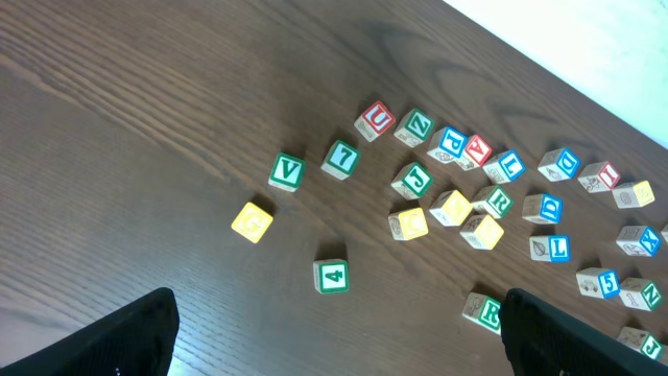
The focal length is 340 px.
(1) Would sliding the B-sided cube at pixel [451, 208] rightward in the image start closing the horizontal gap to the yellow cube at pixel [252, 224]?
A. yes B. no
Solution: B.
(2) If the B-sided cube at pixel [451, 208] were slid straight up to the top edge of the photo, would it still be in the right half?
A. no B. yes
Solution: B.
